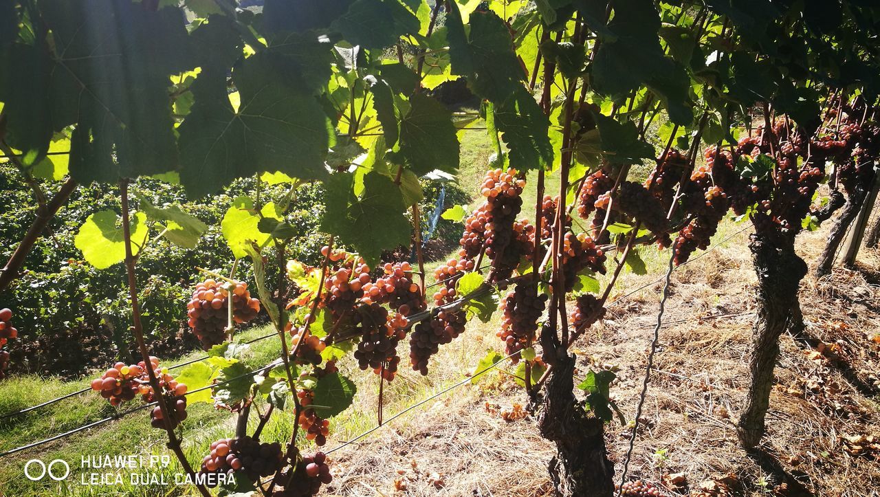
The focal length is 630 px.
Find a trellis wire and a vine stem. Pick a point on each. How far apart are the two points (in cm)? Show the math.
Trellis wire: pixel (647, 371), depth: about 105.6 cm
Vine stem: pixel (293, 352), depth: about 73.9 cm
Offset across the image: about 52.7 cm
Depth offset = 105.6 - 73.9 = 31.7 cm
Straight-line distance = sqrt(offset across the image^2 + depth offset^2) = sqrt(52.7^2 + 31.7^2) = 61.5 cm
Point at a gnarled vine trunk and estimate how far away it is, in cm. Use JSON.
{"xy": [768, 324], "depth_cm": 160.5}
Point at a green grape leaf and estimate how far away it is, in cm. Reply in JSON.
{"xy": [251, 128], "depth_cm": 49.5}
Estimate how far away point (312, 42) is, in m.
0.49
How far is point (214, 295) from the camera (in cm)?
77.5
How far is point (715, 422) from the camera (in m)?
1.82
